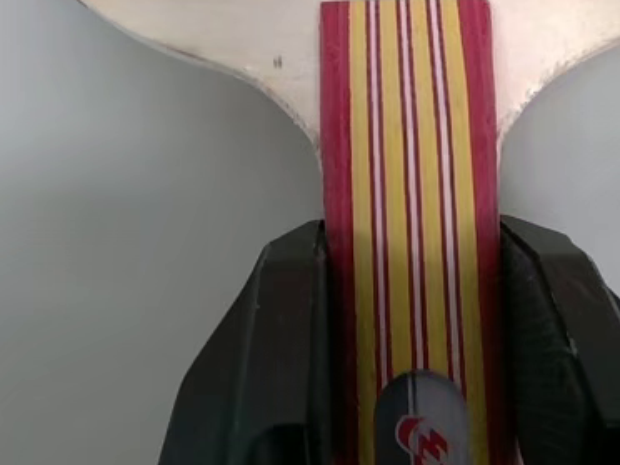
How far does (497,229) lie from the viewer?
0.277 feet

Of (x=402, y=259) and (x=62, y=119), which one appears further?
(x=62, y=119)

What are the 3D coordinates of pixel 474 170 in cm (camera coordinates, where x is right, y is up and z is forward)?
(2.2, 0.8, 8.6)

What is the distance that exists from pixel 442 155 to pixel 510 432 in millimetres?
36

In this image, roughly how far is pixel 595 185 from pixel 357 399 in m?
0.059

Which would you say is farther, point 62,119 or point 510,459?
point 62,119

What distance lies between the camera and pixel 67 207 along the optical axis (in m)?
0.117

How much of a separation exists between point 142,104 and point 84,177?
0.054ft

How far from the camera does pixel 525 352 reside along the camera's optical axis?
0.076 metres

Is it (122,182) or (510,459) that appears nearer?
(510,459)

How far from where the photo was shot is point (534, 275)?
0.073 m

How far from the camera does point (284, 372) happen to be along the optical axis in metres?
0.066

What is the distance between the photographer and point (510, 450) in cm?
8.2

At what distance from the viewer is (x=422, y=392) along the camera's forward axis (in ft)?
0.265

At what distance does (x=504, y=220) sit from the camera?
8.7 centimetres

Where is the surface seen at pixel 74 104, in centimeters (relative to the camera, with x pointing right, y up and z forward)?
(-4.2, 2.3, 11.9)

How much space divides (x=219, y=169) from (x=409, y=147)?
4.1 cm

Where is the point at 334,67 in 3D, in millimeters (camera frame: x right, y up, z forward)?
(4, 24, 93)

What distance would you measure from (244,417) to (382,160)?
0.131ft

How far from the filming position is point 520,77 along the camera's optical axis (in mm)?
93

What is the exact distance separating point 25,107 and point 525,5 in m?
0.087
